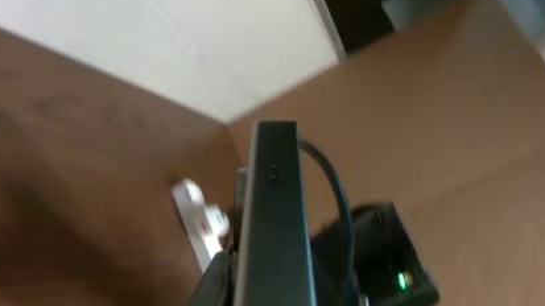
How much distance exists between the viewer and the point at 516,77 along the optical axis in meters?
0.99

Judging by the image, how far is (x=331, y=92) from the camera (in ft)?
3.71

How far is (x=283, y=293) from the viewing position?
0.224ft

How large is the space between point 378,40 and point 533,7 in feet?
8.76

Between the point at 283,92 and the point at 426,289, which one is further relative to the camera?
the point at 283,92

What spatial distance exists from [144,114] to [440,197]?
0.69 m

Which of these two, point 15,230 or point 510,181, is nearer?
point 15,230

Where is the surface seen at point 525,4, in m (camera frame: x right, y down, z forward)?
(1.893, -1.108, 3.080)

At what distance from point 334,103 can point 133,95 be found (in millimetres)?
540

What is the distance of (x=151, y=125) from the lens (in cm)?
79.6

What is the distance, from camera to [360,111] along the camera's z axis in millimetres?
1097

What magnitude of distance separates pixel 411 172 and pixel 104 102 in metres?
0.71

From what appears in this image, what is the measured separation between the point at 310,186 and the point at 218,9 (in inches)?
21.49

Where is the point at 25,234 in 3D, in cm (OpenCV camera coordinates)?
(-24.6, 8.0, 43.5)

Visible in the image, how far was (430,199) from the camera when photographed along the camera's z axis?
101.7 cm

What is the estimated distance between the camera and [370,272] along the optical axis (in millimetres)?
256

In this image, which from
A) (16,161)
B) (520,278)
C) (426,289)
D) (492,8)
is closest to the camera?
(426,289)

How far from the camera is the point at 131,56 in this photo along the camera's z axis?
705 millimetres

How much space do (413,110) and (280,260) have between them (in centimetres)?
104.7

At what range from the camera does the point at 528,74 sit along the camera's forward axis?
3.212ft

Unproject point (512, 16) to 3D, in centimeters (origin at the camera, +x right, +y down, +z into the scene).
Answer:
(58.6, -33.3, 100.9)

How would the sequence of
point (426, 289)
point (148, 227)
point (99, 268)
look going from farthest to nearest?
1. point (148, 227)
2. point (99, 268)
3. point (426, 289)

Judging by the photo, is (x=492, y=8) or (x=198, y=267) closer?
(x=198, y=267)
